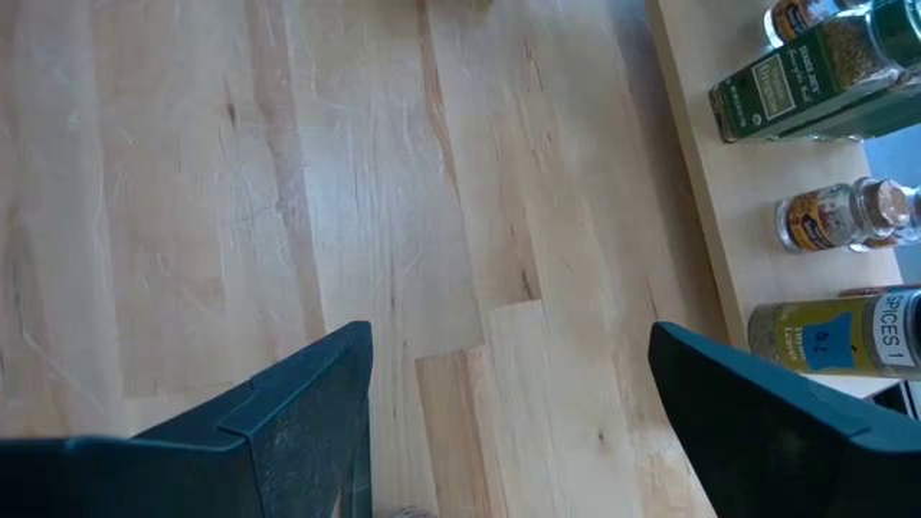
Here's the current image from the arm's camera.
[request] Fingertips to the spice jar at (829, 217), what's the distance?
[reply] Distance is 292 mm.
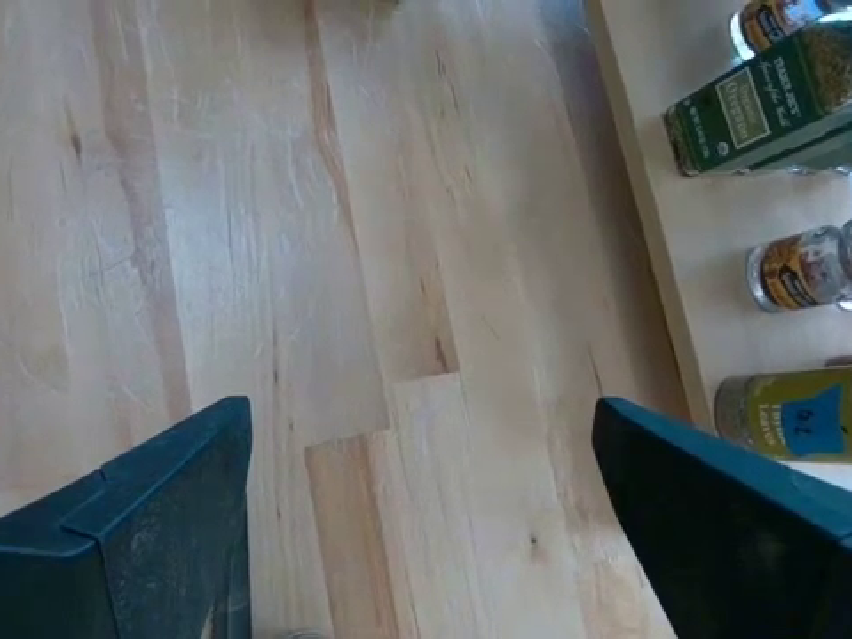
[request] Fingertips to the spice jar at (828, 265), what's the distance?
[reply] Distance is 290 mm.
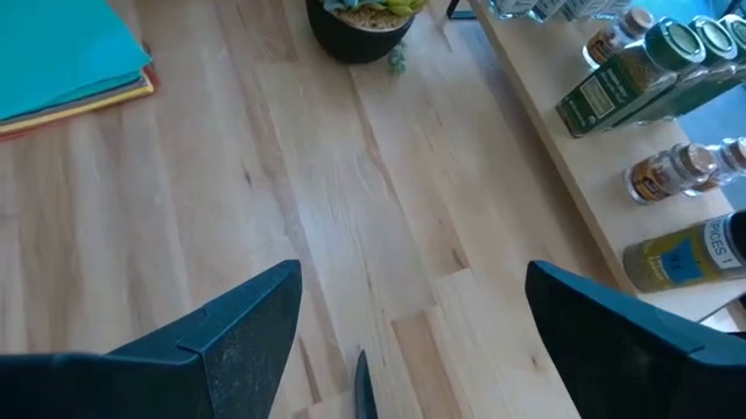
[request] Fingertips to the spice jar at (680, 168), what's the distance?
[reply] Distance is 333 mm.
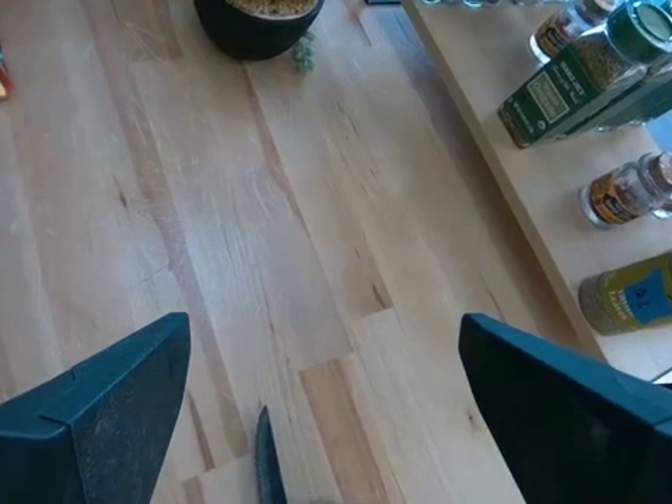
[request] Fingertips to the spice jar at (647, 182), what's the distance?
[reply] Distance is 333 mm.
